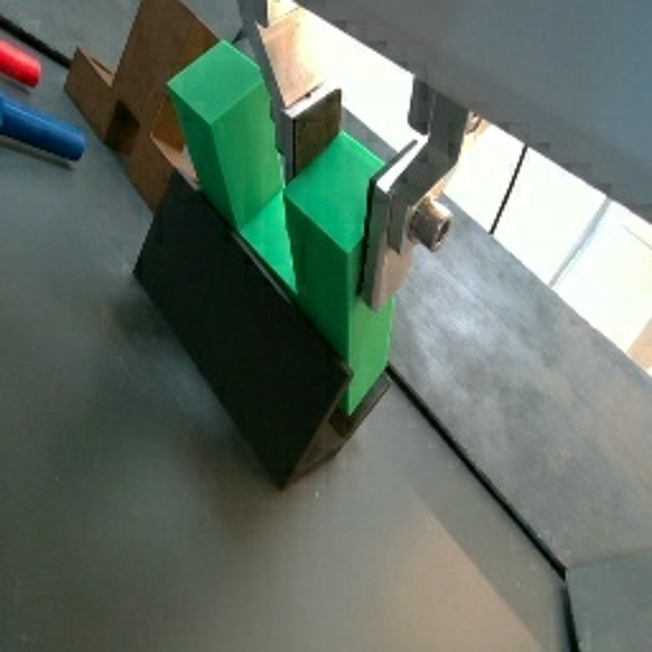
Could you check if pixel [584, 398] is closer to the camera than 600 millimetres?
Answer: yes
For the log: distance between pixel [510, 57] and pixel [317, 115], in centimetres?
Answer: Around 7.6 centimetres, point to point.
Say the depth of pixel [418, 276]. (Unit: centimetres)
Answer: Depth: 43.1 centimetres.
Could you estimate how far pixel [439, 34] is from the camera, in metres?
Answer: 0.069 metres from the camera.
